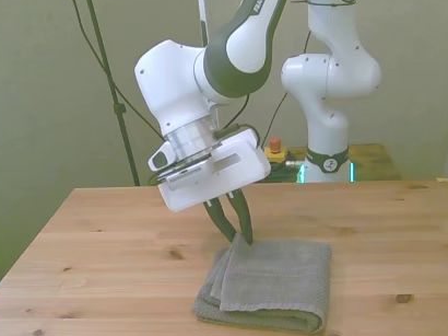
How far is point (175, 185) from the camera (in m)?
0.739
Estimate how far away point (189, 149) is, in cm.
67.4
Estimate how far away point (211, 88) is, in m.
0.658
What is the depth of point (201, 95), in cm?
69.4
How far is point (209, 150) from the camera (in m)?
0.691
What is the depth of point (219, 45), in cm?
60.3
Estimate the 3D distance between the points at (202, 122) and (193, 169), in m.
0.083
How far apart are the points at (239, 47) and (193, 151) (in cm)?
17.0
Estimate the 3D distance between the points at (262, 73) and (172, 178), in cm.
23.8
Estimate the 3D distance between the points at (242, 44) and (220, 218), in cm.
28.3
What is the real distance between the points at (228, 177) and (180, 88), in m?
0.156
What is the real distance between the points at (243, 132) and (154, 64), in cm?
16.6
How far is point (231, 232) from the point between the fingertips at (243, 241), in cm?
2.6
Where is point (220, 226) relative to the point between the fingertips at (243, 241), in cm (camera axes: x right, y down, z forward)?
-3.9, -2.7, -1.0
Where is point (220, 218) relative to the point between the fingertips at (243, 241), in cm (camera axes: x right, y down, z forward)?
-3.9, -4.0, -1.6
